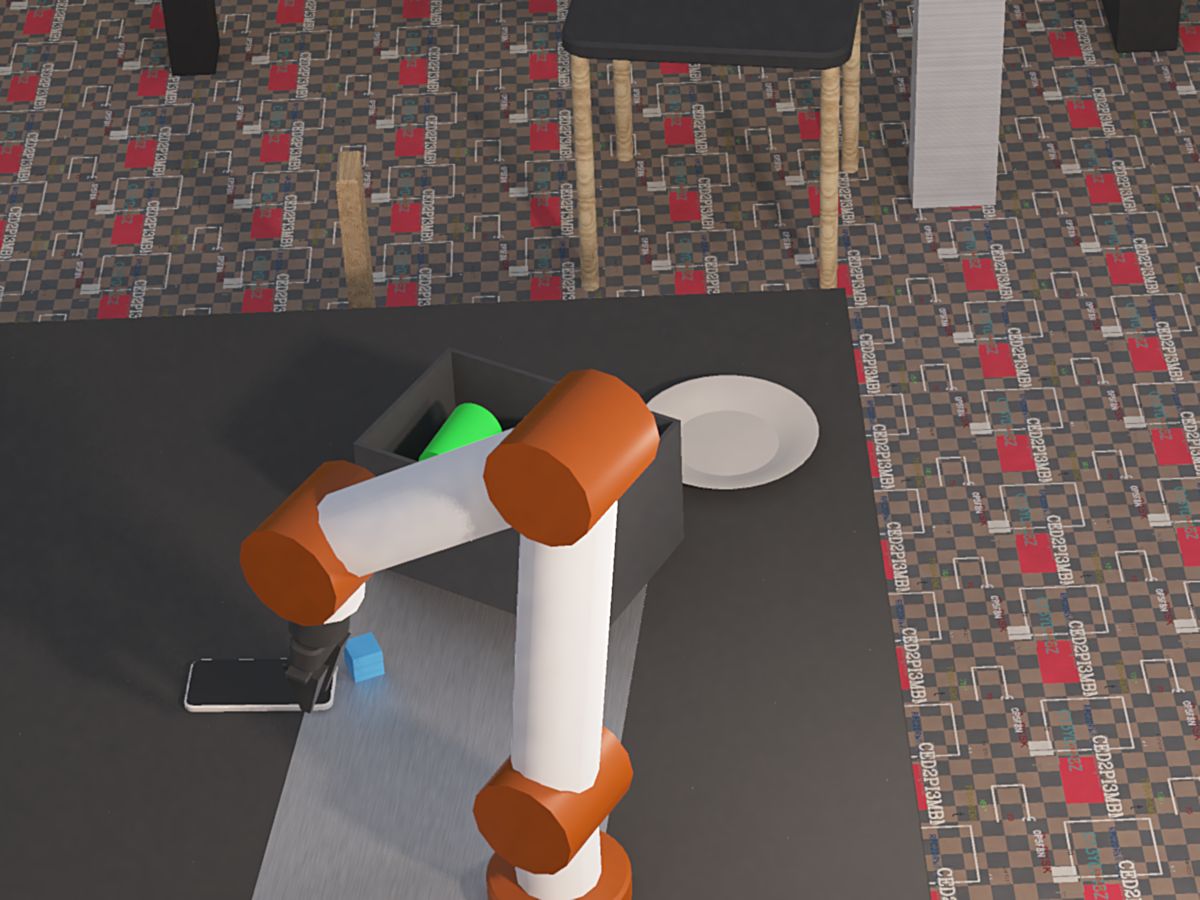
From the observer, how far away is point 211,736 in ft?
10.980

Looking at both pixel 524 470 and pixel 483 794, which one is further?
pixel 483 794

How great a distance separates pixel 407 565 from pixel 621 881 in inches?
22.26

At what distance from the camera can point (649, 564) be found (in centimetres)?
350.7

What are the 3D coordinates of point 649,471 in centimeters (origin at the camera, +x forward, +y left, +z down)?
(343.3, -5.4, 2.3)

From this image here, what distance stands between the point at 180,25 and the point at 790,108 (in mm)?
1077

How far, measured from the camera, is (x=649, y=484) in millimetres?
3443

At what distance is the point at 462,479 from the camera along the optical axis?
110.54 inches

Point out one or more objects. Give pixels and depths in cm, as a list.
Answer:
- block (363, 657): 338.8 cm

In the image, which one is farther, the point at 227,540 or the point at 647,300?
the point at 647,300

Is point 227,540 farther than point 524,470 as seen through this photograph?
Yes

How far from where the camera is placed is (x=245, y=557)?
2.969 m

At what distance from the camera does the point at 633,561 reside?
11.368 ft

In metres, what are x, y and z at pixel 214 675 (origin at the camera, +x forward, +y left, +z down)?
(3.409, 0.417, 0.244)

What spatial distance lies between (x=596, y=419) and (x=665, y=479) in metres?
0.747

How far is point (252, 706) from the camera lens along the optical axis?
3.369 m

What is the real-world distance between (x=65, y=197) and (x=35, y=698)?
79.95 inches

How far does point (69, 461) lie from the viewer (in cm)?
372.9
